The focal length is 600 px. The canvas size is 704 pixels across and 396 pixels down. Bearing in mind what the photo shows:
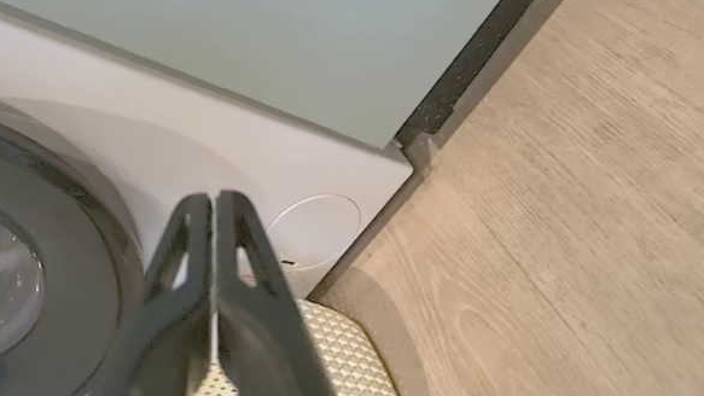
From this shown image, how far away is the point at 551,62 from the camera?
0.600 m

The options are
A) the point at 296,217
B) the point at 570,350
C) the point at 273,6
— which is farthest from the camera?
the point at 296,217

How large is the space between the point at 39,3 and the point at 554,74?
1.510 feet

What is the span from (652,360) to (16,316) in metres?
0.555

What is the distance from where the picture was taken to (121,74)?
0.435 m

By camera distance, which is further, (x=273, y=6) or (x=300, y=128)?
(x=300, y=128)

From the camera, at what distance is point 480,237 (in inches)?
23.96

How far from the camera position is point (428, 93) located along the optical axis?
59.9cm

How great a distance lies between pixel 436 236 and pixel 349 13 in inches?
10.30

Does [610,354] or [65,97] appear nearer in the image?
[65,97]

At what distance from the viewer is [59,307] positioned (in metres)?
0.546

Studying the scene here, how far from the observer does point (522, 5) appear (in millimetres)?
570

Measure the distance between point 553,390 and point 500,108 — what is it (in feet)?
0.861

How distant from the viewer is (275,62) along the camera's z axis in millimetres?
488

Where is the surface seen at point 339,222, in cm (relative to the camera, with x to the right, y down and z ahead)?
(-1.5, 2.7, 65.8)

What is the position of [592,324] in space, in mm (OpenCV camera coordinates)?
(180, 96, 515)

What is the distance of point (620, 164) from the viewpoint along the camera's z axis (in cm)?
52.9

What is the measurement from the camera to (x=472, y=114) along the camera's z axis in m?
0.652

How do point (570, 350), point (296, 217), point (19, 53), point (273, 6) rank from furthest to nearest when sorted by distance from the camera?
point (296, 217)
point (570, 350)
point (273, 6)
point (19, 53)

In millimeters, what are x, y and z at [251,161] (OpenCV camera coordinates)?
(-93, -33, 550)

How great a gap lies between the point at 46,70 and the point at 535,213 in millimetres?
434

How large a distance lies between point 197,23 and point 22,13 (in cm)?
13.1

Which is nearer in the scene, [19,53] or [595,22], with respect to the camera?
[19,53]
